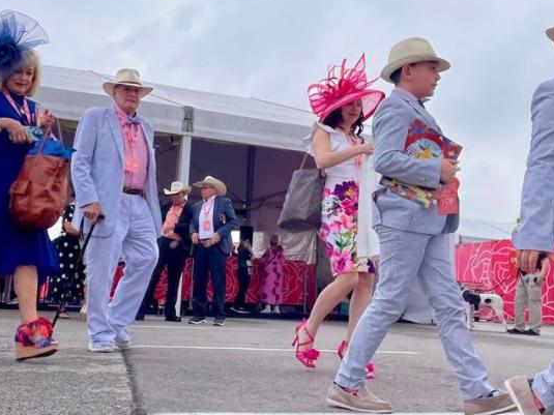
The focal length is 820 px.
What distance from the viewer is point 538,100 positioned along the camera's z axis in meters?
2.63

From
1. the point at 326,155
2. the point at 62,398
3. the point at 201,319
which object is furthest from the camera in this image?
the point at 201,319

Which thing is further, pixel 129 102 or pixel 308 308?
pixel 308 308

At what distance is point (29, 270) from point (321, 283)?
9.52 m

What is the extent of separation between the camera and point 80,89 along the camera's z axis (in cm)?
1133

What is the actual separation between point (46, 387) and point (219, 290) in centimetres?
705

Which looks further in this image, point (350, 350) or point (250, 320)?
point (250, 320)

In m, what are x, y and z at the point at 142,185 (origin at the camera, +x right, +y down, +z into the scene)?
(-0.87, -0.14, 5.24)

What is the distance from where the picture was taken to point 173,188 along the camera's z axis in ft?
37.3

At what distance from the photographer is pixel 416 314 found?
11.5m

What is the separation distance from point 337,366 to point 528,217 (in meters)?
2.86

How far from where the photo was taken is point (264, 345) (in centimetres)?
669

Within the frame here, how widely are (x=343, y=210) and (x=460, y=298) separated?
1506 millimetres

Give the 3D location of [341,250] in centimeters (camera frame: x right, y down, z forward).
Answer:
(38, 26, 488)

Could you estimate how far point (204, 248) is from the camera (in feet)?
35.0

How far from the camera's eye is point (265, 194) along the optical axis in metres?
18.1

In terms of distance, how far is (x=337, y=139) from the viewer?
4910 millimetres

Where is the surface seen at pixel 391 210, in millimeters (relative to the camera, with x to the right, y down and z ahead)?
(485, 12, 3444)

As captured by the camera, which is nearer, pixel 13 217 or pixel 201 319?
pixel 13 217

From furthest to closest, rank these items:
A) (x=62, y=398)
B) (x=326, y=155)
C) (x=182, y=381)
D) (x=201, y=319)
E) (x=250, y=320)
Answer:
(x=250, y=320) → (x=201, y=319) → (x=326, y=155) → (x=182, y=381) → (x=62, y=398)

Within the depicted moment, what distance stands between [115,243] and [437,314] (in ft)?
7.44

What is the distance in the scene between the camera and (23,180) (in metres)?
4.05

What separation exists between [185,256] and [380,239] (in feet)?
25.6
